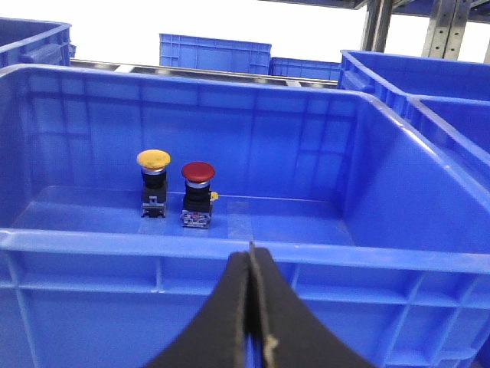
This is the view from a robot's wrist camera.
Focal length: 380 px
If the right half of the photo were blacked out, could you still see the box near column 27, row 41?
Yes
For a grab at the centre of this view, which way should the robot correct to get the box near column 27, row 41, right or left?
Left
